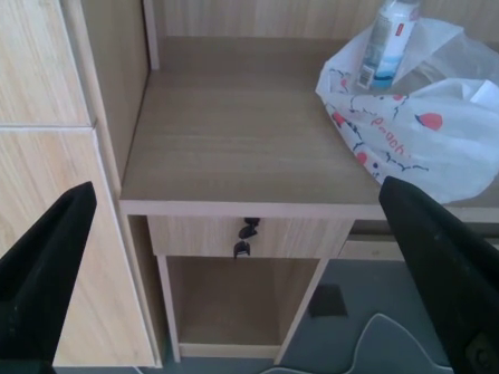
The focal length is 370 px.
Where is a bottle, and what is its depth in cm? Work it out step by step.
Position in the image: (393, 40)
Opposite edges: (370, 37), (405, 49)
Size in pixels = sqrt((405 - 370)^2 + (49 - 37)^2) = 37 px
Real size ≈ 5.0 cm
Distance from the camera = focal length * real size / size in pixels = 370 * 5.0 / 37 = 50.0 cm
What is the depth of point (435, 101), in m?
0.431
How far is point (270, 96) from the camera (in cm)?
60.8
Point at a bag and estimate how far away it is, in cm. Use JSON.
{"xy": [435, 112], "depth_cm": 42.2}
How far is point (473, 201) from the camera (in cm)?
46.6
